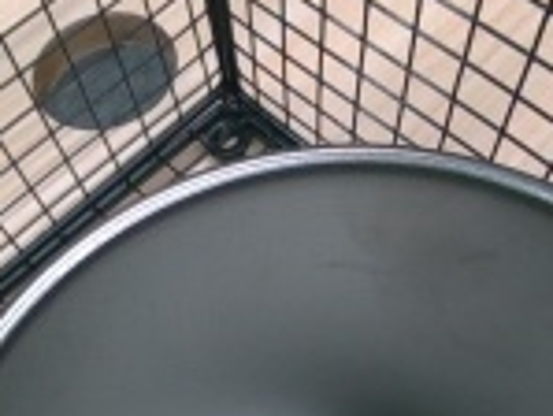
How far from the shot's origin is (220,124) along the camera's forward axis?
10.01 inches

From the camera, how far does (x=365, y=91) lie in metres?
0.264

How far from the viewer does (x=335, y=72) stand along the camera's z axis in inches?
10.56

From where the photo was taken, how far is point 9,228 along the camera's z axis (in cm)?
24.8

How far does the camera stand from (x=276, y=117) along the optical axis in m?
0.262

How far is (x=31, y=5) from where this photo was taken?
0.965 feet

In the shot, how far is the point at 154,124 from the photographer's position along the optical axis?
0.810ft

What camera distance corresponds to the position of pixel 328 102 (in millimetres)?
261

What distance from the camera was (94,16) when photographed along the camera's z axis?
276 millimetres
